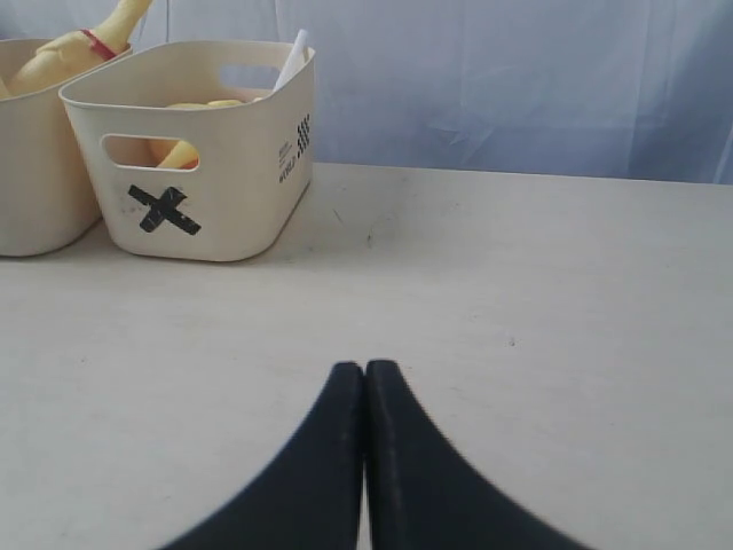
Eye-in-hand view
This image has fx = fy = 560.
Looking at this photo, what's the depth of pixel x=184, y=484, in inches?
12.3 in.
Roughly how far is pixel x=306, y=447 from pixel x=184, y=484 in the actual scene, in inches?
10.5 in.
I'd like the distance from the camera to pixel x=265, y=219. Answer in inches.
19.8 in.
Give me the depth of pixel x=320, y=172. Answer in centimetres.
68.3 cm.
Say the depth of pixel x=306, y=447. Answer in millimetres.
83 mm.
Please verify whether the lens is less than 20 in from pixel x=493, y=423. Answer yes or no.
Yes.
